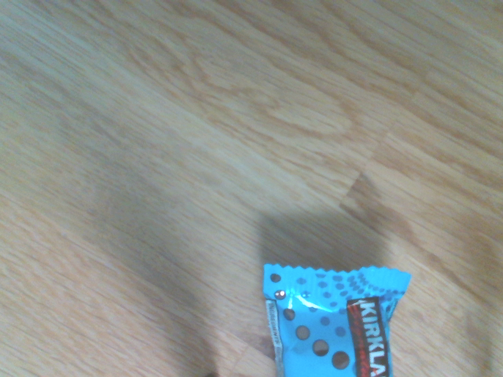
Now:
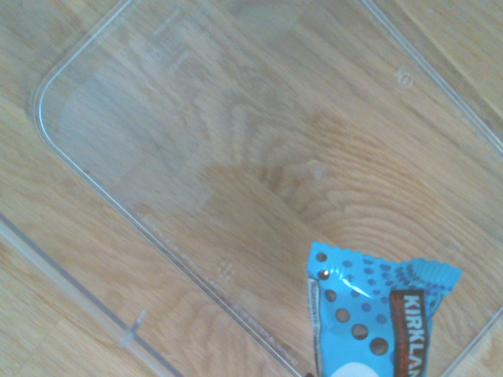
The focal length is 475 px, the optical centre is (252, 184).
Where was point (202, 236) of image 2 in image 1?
out of view
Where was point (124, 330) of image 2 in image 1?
out of view
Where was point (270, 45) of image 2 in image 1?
out of view
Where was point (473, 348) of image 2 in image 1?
out of view
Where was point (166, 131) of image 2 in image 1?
out of view
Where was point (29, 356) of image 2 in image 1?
out of view
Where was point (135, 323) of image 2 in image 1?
out of view
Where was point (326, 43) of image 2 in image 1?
out of view
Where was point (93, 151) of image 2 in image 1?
out of view
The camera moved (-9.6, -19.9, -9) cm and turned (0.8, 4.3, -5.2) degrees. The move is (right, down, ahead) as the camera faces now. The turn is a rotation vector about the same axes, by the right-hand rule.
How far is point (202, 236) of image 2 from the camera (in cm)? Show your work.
Same point in image 1: out of view, so can't triangulate
Estimated depth ~ 22.5 cm
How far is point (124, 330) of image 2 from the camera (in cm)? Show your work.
Same point in image 1: out of view, so can't triangulate
Estimated depth ~ 22.1 cm
